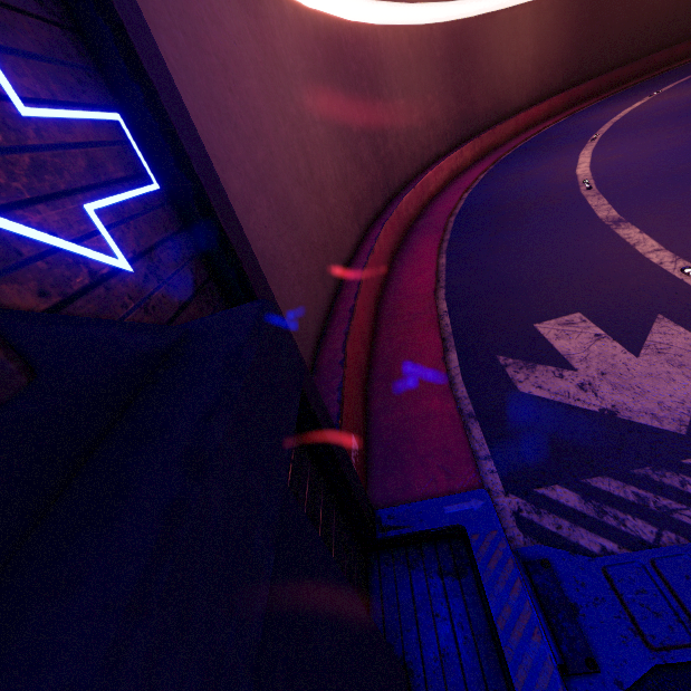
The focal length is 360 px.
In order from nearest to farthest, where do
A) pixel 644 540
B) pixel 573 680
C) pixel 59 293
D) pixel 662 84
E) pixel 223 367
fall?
pixel 223 367
pixel 59 293
pixel 573 680
pixel 644 540
pixel 662 84

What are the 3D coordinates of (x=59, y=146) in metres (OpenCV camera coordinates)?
(-1.25, -0.87, 1.55)

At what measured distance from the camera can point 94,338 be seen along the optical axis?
1.17m

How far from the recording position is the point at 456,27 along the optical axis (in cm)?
2085

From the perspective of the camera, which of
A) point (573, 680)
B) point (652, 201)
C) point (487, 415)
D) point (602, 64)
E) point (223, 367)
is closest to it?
point (223, 367)

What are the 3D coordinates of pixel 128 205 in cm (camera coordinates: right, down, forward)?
(-116, -74, 189)

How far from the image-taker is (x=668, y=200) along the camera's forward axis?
10398 mm

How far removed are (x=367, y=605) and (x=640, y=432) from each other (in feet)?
14.0

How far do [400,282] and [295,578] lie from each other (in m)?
10.2

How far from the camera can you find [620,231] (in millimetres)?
9771

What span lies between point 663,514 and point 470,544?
221 cm

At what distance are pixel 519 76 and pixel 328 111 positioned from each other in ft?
79.9

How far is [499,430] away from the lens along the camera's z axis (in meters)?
5.69

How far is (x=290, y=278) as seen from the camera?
6.22 meters

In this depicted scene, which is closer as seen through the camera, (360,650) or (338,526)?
(360,650)

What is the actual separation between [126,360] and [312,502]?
98.9 inches

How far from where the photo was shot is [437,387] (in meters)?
6.74

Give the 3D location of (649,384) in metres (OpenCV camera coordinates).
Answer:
(4.65, 0.60, 5.51)

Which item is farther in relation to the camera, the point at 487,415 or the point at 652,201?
the point at 652,201

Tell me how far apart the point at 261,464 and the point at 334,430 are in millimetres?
2776

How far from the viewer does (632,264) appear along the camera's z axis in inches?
327

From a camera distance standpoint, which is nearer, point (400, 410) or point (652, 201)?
point (400, 410)

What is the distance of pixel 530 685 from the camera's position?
9.75ft
